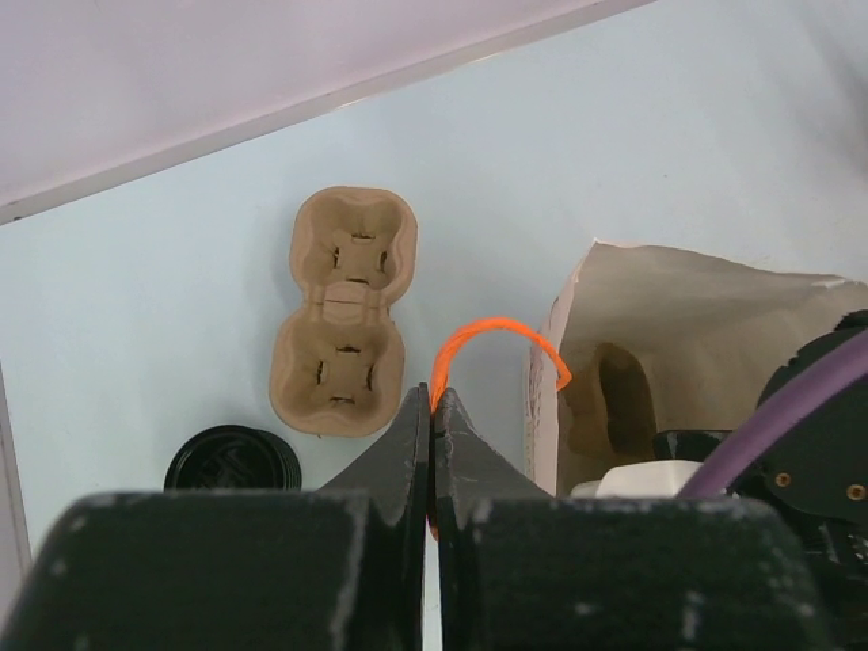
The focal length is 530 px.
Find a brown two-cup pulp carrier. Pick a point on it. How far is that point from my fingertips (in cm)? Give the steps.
Where the fingertips would meet: at (432, 392), depth ~ 14.9 cm
Brown two-cup pulp carrier: at (335, 383), depth ~ 46.5 cm
Forward = object depth - fingertip depth = 46.5 - 14.9 = 31.6 cm
Right of the fingertips ~ -8.8 cm
Down from the fingertips ~ 2.9 cm
Total distance = sqrt(forward**2 + right**2 + down**2) = sqrt(31.6**2 + (-8.8)**2 + 2.9**2) = 32.9 cm
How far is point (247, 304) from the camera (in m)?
0.508
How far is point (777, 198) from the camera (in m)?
0.515
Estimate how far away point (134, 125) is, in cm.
52.2
